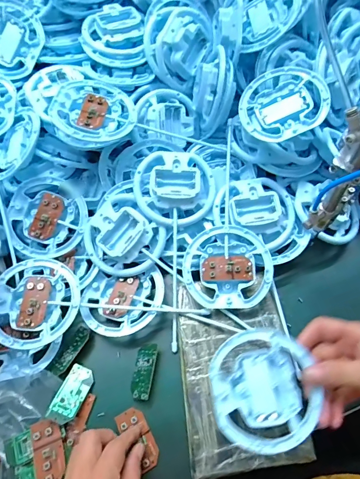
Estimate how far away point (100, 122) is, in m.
0.417
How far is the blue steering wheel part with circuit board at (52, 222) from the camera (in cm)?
44.0
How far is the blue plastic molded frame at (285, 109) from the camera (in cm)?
41.7
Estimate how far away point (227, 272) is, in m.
0.401
